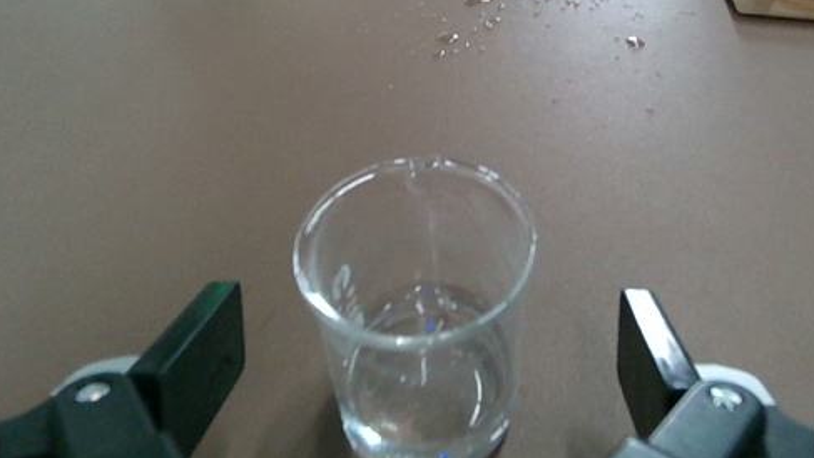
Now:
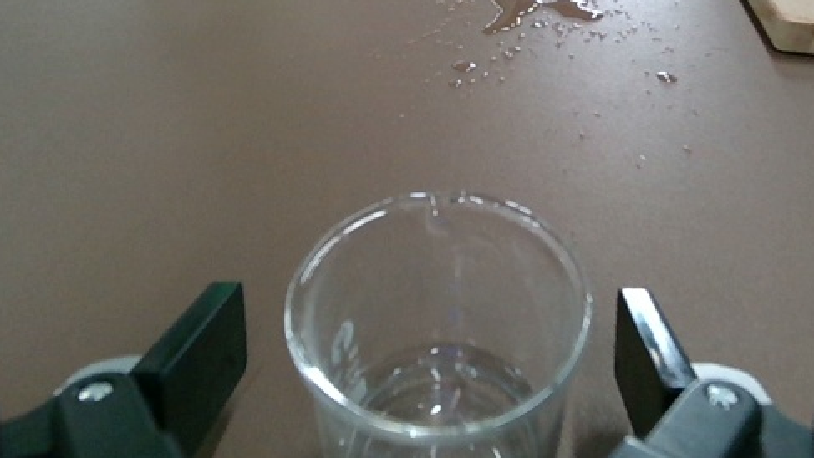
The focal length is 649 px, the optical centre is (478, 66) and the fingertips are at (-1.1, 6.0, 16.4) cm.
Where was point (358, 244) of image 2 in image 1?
[350, 204]
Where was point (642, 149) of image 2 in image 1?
[609, 110]
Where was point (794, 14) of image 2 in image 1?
out of view
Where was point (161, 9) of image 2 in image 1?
out of view
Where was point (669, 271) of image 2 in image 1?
[627, 219]
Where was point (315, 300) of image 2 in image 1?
[316, 248]
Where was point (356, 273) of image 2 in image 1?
[350, 227]
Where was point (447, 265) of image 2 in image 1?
[425, 219]
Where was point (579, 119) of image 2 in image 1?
[552, 84]
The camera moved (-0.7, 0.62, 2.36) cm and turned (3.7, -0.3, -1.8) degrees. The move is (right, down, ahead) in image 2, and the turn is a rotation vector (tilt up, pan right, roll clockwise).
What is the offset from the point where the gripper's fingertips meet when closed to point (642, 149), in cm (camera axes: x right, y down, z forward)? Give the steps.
In image 1: (609, 110)
Lens distortion: small
With the camera's turn undone = (609, 110) rotated by (-3.7, 0.3, 1.8) degrees = (611, 157)
Shift in x = 611 - 642 = -31 px
Pixels from centre = 611 - 478 = 133 px
Depth = (focal length * move right - pixels from centre * move ahead) / shift = (649 * (-0.7) - 133 * 2.36) / (-31) = (-454.3 - 313.88) / (-31) = -768.18 / (-31) = 24.8 cm
Right of the camera = (x - centre x) * depth / focal length = (642 - 478) * 24.8 / 649 = 6.3 cm
Down from the camera = (y - centre y) * depth / focal length = (149 - 66) * 24.8 / 649 = 3.2 cm
From the fingertips = (right, down, depth) - fingertips = (6.3, 3.2, 24.8) - (-1.1, 6.0, 16.4) = (7.4, -2.8, 8.4) cm
Between the fingers? no
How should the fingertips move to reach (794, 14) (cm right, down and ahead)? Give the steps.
In image 1: out of view, so can't triangulate
Estimated depth ~ 32.1 cm
Right of the camera ~ 15.8 cm
Down from the camera ~ -2.6 cm
From the fingertips = (right, down, depth) - fingertips = (15.8, -2.6, 32.1) - (-1.1, 6.0, 16.4) = (16.9, -8.6, 15.7) cm
Between the fingers? no
